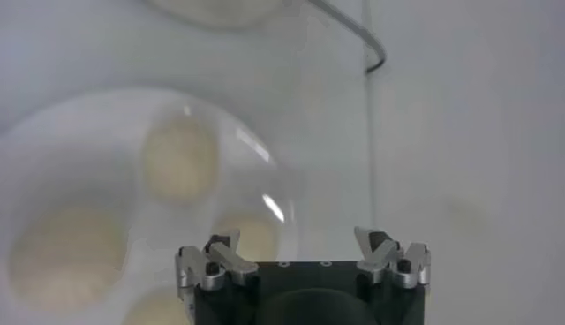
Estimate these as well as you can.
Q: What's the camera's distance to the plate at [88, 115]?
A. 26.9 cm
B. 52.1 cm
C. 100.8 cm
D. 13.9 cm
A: A.
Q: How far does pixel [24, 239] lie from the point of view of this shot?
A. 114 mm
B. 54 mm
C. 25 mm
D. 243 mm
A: D.
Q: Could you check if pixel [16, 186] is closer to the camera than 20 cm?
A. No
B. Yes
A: A.
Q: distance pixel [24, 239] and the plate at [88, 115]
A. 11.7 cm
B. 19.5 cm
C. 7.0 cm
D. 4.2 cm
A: A.
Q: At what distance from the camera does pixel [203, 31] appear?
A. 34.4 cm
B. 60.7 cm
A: A.
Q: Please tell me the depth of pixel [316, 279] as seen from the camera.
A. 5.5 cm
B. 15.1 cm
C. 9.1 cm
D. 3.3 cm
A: B.
